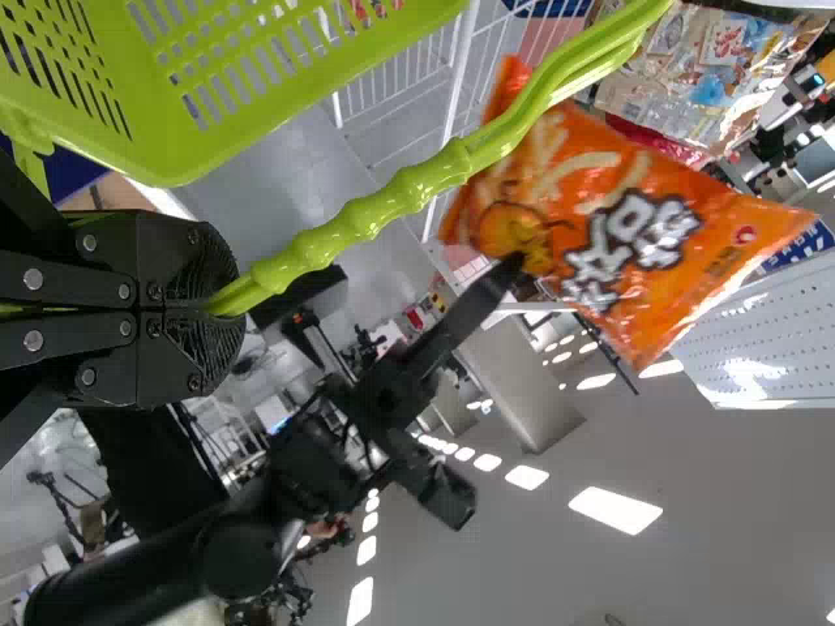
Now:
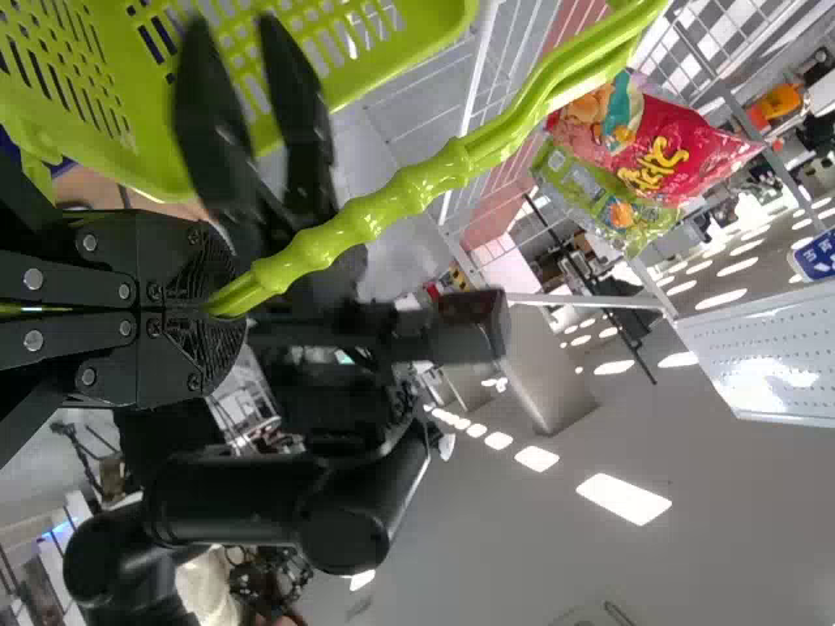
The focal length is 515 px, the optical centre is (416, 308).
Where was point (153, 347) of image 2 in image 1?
on the gripper
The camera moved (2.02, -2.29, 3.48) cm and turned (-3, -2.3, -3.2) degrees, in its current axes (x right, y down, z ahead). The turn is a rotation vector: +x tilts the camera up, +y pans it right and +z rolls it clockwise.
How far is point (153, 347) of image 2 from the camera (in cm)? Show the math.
In image 1: it moves with the camera, so can't triangulate
Estimated depth ≈ 15.5 cm
